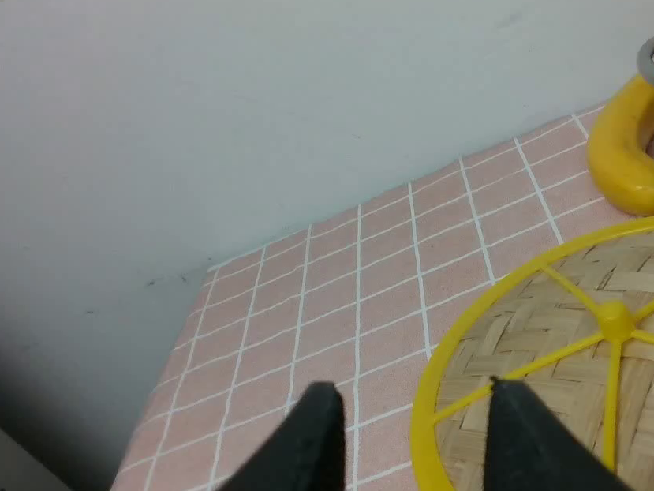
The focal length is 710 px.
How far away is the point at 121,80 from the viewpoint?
548 millimetres

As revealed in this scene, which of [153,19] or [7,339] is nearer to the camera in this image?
[153,19]

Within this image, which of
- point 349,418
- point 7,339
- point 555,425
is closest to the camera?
point 555,425

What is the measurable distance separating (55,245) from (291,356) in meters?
0.283

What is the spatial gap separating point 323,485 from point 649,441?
0.203 metres

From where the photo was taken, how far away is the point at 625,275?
1.076ft

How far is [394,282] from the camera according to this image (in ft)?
1.522

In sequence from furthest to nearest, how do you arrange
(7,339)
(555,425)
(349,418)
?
(7,339) → (349,418) → (555,425)

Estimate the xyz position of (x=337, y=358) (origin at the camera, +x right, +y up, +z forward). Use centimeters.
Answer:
(0.6, -6.8, 43.0)

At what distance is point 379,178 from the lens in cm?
58.0

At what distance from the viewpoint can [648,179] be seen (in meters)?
0.384

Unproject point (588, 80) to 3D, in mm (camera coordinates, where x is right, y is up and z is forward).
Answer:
(197, 125, 524)

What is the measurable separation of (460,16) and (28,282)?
0.436m

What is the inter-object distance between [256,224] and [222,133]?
85 mm

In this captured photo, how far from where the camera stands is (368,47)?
1.714ft

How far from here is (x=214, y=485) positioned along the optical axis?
15.63 inches

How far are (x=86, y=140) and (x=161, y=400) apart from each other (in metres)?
0.217

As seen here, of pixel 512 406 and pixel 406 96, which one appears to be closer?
pixel 512 406

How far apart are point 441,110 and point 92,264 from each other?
0.330 metres

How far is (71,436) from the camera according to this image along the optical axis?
0.771 m

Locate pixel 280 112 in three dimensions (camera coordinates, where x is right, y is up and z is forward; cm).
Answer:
(-3.5, 10.2, 55.5)

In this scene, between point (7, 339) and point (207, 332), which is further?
point (7, 339)

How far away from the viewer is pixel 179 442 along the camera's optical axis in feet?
1.459
